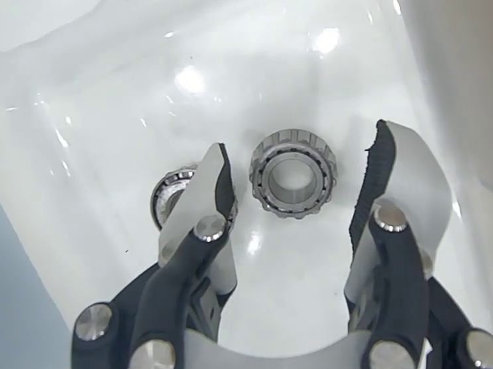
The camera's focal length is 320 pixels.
Exceeds 0.025 meters in width: the smaller metal bushing at (293, 165)?
a) No
b) Yes
b)
Find the distance between the smaller metal bushing at (293, 165) and the camera.
a) 0.135 meters
b) 0.239 meters
a)
